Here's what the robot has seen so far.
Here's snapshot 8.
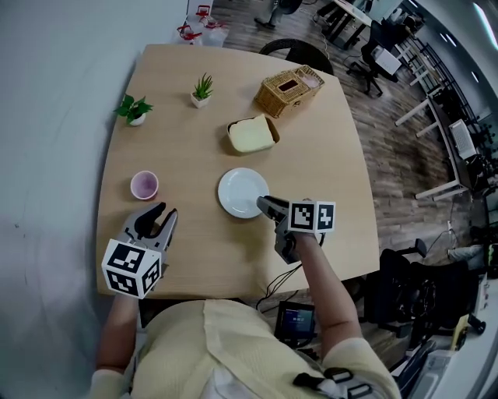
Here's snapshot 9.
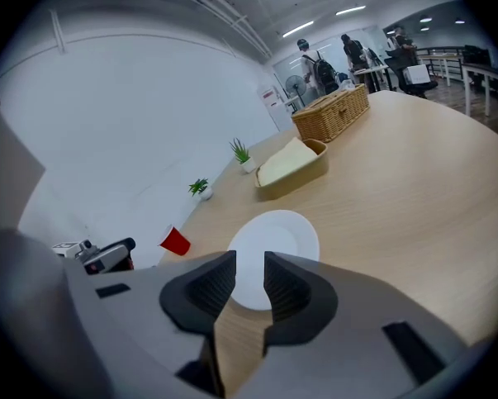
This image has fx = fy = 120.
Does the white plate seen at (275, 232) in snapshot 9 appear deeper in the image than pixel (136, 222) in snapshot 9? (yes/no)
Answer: No.
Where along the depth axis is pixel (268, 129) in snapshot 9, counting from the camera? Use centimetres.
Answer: 175.6
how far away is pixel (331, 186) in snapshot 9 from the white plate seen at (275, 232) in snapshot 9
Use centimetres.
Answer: 12.8
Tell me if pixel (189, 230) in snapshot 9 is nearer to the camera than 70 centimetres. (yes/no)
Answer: Yes.
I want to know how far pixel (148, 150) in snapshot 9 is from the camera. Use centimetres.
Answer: 47.0
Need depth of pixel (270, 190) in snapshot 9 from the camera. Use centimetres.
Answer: 25.2
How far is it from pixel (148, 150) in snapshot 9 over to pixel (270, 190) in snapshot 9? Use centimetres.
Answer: 59.9
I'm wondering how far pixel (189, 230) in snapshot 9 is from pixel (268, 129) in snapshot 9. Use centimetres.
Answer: 187.0
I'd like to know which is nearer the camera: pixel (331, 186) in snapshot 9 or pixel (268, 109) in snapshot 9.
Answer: pixel (331, 186) in snapshot 9
